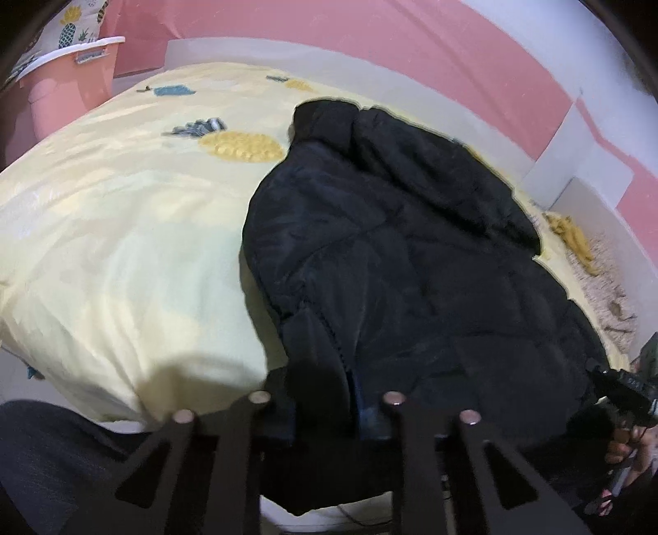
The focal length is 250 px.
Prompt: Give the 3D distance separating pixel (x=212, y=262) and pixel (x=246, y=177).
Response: Around 12.0 cm, point to point.

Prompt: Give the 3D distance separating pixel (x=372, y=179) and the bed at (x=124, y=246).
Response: Around 23.9 cm, point to point.

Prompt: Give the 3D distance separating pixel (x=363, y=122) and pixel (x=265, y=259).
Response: Around 27.2 cm, point to point.

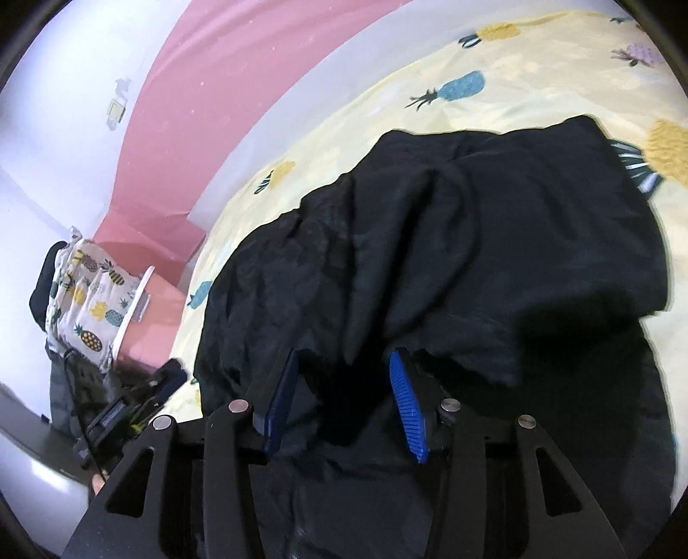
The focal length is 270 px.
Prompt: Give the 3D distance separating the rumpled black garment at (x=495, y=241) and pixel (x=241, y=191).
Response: Around 93.5 cm, point to point.

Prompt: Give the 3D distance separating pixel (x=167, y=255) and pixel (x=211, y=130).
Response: Around 87.5 cm, point to point.

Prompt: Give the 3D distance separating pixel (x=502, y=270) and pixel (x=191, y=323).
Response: Around 74.0 cm, point to point.

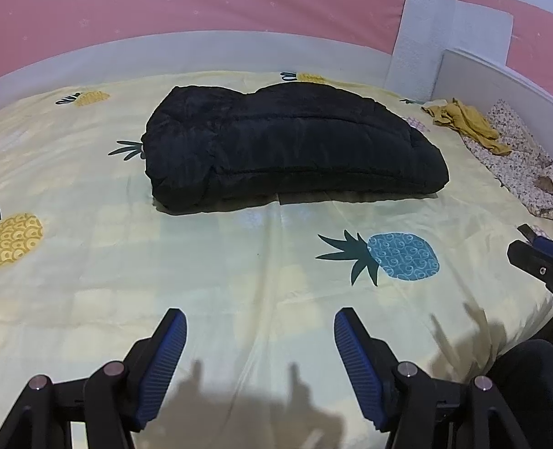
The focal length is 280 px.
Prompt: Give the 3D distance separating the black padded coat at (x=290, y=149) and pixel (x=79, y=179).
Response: Around 33.3 cm, point to point.

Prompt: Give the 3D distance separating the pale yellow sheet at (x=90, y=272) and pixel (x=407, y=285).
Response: Around 35.4 cm, point to point.

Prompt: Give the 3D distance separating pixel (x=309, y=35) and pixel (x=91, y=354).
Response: Around 107.9 cm, point to point.

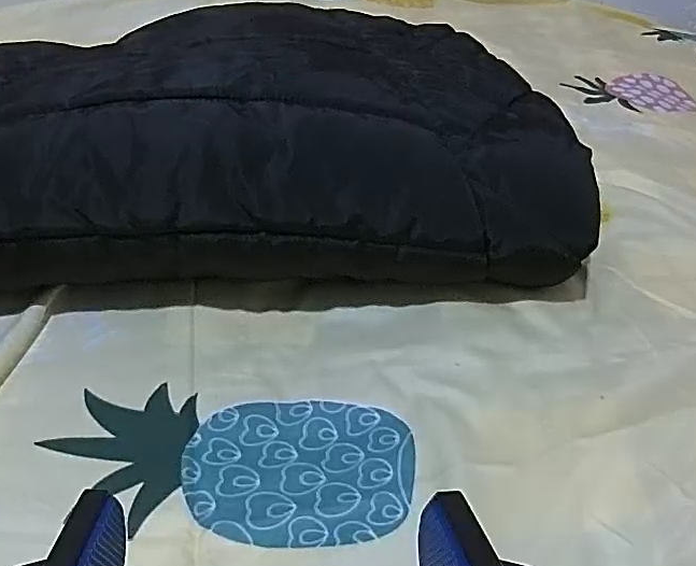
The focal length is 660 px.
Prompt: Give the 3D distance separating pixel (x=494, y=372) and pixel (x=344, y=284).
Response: Around 10.8 cm, point to point.

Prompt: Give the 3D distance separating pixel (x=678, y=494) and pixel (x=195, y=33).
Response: Around 41.4 cm, point to point.

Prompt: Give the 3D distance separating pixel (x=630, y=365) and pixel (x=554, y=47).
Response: Around 62.7 cm, point to point.

